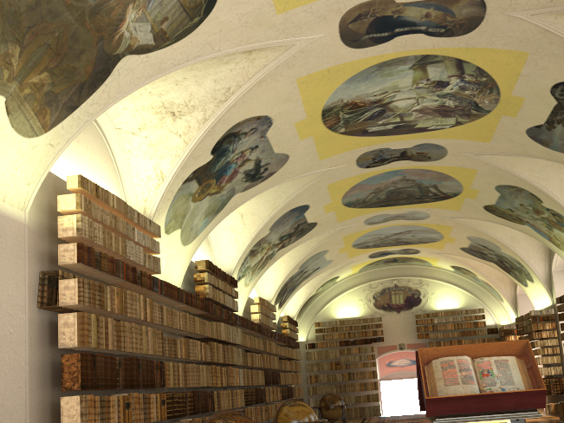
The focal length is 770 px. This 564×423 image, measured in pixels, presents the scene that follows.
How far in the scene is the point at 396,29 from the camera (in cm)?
1317

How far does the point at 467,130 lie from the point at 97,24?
11.0m

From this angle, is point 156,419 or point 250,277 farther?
point 250,277

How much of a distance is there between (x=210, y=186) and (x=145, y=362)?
4887 millimetres

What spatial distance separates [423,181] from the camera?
23170 mm

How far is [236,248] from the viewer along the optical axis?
22217 mm

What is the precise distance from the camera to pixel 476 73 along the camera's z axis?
1499 centimetres

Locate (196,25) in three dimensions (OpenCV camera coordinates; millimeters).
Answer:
(-1213, -2630, 10992)

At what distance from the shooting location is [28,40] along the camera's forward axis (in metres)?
8.79

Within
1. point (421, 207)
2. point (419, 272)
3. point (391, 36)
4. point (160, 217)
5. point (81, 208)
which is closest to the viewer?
point (81, 208)

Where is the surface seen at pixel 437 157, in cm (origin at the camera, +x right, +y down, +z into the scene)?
(420, -146, 2065)

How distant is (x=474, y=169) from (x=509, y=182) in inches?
44.8

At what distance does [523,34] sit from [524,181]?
335 inches

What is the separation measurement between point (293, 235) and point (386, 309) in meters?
15.2

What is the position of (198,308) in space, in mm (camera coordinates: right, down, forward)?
(-1847, 2150, 17078)

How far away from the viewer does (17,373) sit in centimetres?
954

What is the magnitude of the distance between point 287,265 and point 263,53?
677 inches

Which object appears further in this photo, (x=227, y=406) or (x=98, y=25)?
(x=227, y=406)

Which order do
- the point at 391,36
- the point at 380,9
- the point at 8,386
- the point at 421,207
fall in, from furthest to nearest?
1. the point at 421,207
2. the point at 391,36
3. the point at 380,9
4. the point at 8,386

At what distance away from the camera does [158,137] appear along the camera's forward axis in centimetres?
1418

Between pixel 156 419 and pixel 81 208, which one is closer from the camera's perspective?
pixel 81 208

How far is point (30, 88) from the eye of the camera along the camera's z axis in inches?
368

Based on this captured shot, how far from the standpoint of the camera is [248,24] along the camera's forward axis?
1167cm
